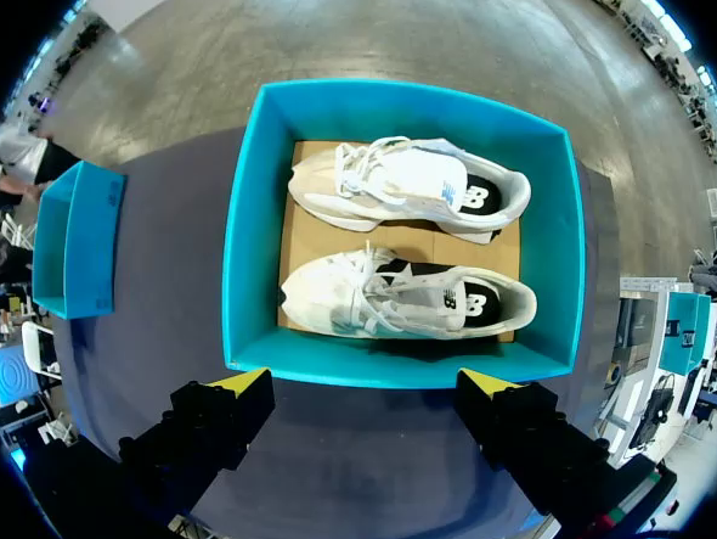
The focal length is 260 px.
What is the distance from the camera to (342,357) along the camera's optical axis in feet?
0.839

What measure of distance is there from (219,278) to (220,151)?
215 mm

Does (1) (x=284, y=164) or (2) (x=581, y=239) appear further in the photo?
(1) (x=284, y=164)

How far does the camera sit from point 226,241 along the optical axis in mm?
209

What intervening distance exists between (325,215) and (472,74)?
1624 mm

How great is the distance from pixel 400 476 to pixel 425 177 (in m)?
0.461

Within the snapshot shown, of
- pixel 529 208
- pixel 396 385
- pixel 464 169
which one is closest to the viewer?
pixel 396 385

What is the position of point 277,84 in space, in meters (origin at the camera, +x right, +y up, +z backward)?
(-0.088, 0.200, -0.214)

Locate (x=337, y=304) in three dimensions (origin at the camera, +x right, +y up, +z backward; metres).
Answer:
(-0.022, -0.036, -0.260)

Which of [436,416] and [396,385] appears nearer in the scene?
[396,385]

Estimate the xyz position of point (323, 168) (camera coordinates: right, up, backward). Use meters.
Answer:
(-0.040, 0.115, -0.274)

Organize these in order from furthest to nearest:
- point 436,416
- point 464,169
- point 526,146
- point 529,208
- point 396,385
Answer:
point 436,416 → point 529,208 → point 526,146 → point 464,169 → point 396,385

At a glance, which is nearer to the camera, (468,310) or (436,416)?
(468,310)

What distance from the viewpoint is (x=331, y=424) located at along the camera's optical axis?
0.339 meters

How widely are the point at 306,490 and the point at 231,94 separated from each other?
6.022ft

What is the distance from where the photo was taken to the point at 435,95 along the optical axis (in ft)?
0.714

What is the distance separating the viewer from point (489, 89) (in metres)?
1.147

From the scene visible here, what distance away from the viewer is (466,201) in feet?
0.976

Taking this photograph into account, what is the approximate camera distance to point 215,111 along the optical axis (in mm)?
1159

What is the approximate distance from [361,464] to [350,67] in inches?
67.44

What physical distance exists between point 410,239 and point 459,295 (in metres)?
0.126

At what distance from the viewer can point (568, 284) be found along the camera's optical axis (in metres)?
0.224

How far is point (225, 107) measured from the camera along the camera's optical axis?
3.799ft
